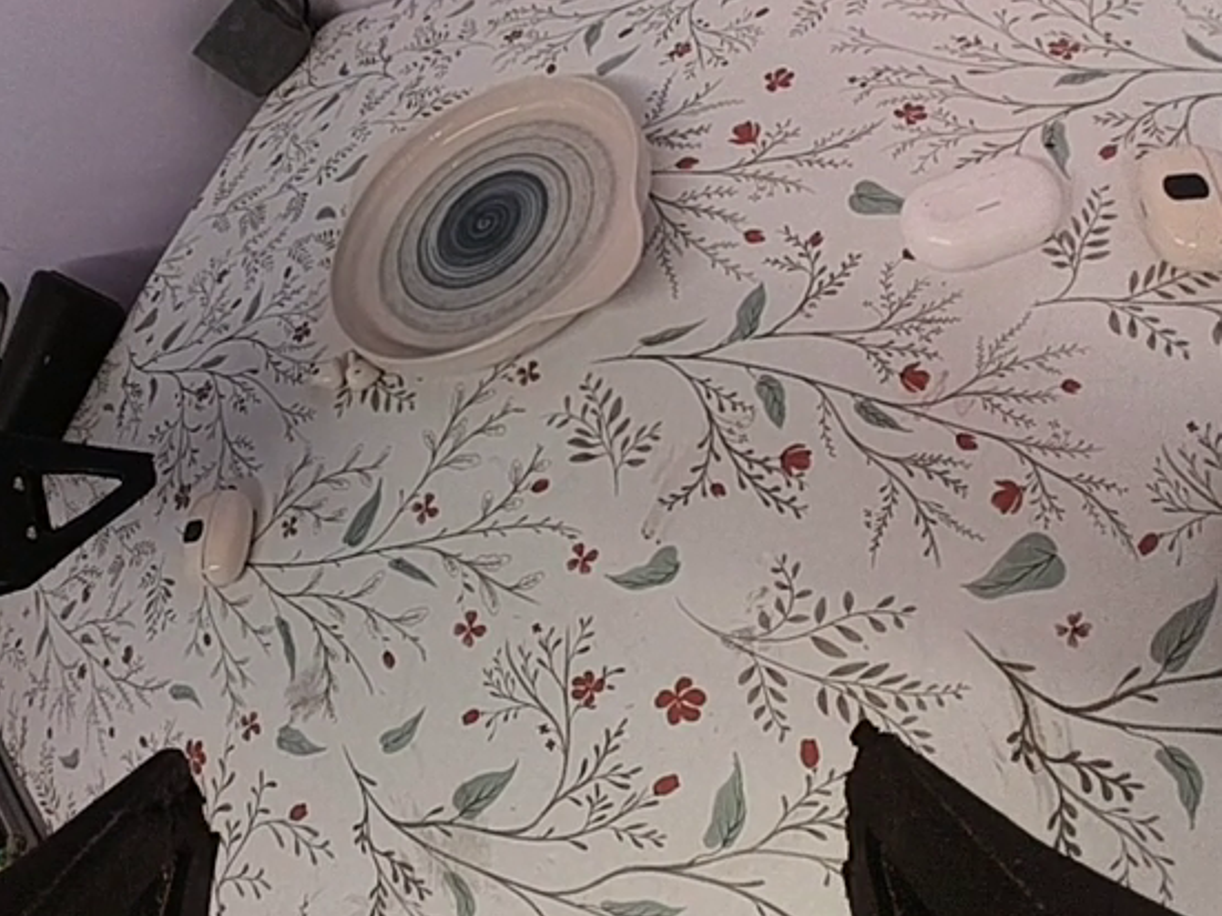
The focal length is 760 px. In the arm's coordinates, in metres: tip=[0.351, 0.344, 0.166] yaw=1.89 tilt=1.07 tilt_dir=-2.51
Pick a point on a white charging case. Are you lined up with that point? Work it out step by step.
White charging case: at (992, 211)
Spot straight below the gripper: (771, 794)
Error right in the picture ≈ 0.123 m
Error up in the picture ≈ 0.174 m
Picture right, in the arm's axes = (cos(yaw), sin(yaw)) = (cos(1.89), sin(1.89)) = (-0.314, 0.949)
Picture up, in the arm's axes = (-sin(yaw), cos(yaw)) = (-0.949, -0.314)
Move = error right · picture right + error up · picture up = 0.123 · (-0.314, 0.949) + 0.174 · (-0.949, -0.314) = (-0.204, 0.062) m
Target = tip + move = (0.351, 0.344) + (-0.204, 0.062) = (0.147, 0.406) m
Length of the move = √((-0.204)² + 0.062²) = 0.213 m
Lined up (within 0.02 m)? 0.213 ≥ 0.02, so no
